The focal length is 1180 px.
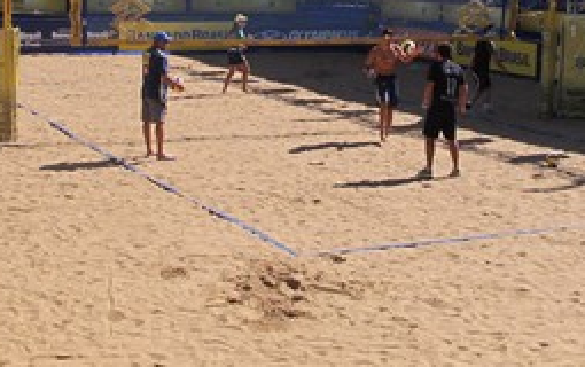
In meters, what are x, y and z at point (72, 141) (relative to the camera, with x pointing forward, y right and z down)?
(17.89, -3.31, -0.65)

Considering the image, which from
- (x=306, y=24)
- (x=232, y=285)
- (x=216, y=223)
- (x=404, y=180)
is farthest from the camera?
(x=306, y=24)

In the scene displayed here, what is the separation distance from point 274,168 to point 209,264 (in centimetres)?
501

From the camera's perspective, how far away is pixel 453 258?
11558 millimetres

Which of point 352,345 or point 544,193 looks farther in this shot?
point 544,193

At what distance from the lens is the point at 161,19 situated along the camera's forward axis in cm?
2502

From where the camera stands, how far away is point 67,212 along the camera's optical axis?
13.1 m

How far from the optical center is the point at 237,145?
17.8m

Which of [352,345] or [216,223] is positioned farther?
[216,223]

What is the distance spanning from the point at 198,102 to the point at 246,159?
631cm

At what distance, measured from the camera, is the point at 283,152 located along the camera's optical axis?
56.5ft

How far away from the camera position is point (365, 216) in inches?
521

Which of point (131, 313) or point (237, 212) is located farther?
point (237, 212)

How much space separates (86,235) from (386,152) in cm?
644

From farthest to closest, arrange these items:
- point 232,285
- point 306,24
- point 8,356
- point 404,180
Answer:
point 306,24 → point 404,180 → point 232,285 → point 8,356

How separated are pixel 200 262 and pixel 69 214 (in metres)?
2.48

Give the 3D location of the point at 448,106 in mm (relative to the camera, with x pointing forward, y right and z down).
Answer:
(15422, 2056, -1011)

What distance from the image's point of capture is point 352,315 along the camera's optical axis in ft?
32.1

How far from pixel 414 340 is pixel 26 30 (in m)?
22.1

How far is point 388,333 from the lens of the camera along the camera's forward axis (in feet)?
30.6

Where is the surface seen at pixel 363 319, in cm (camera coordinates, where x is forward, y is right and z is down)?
(965, 58, 110)

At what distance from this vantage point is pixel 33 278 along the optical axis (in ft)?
34.6

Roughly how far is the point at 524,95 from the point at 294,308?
52.1ft
